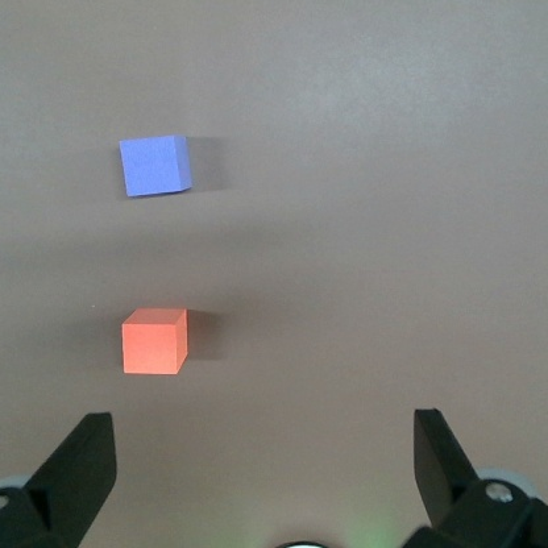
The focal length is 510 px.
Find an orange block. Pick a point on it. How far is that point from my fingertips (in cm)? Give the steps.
Where the fingertips would meet: at (264, 419), depth ≈ 16.4 cm
Orange block: at (153, 331), depth ≈ 57.9 cm
Ahead = object depth − fingertip depth = 57.9 − 16.4 = 41.5 cm
Right of the fingertips ≈ -15.4 cm
Down from the fingertips ≈ 5.1 cm
Total distance = √(ahead² + right² + down²) = √(41.5² + (-15.4)² + 5.1²) = 44.6 cm
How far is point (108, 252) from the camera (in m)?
0.624
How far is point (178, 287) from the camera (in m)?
0.632
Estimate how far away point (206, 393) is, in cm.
65.7
